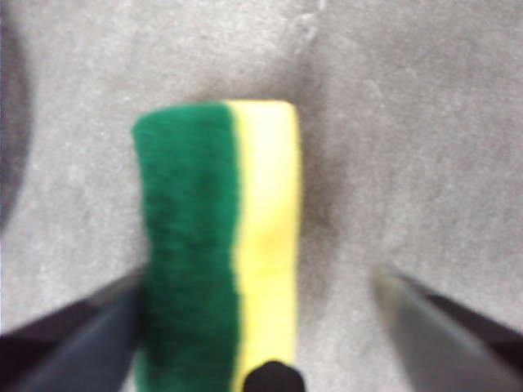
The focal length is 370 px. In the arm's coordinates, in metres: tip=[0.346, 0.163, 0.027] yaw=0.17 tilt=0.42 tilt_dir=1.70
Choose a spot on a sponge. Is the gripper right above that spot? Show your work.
Sponge: at (218, 162)
Going straight down, the gripper lands at: (267, 265)
Error right in the picture ≈ -0.017 m
Error up in the picture ≈ 0.035 m
Picture right, in the arm's axes = (cos(yaw), sin(yaw)) = (cos(0.17), sin(0.17)) = (0.986, 0.169)
Picture up, in the arm's axes = (-sin(yaw), cos(yaw)) = (-0.169, 0.986)
Move = error right × picture right + error up × picture up = -0.017 × (0.986, 0.169) + 0.035 × (-0.169, 0.986) = (-0.023, 0.032) m
Target = tip + move = (0.346, 0.163) + (-0.023, 0.032) = (0.323, 0.195) m
Length of the move = √((-0.023)² + 0.032²) = 0.039 m
Lined up (within 0.02 m)? 0.039 ≥ 0.02, so no
